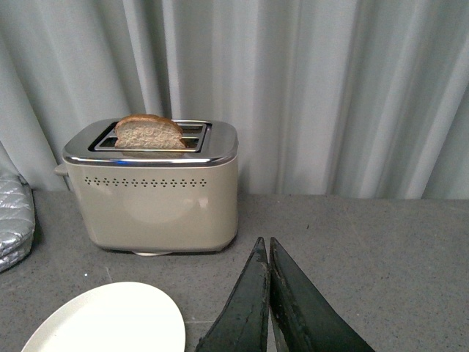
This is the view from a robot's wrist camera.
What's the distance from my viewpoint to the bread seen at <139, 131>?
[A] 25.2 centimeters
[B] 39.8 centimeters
[B] 39.8 centimeters

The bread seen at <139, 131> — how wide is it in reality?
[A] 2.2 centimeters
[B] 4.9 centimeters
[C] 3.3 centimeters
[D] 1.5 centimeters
[B] 4.9 centimeters

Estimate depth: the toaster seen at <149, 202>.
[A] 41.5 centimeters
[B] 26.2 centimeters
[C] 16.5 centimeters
[A] 41.5 centimeters

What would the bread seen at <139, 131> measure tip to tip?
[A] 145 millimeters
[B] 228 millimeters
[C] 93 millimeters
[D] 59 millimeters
[C] 93 millimeters

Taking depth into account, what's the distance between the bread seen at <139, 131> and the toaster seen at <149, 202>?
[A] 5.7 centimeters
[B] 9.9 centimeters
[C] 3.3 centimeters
[B] 9.9 centimeters

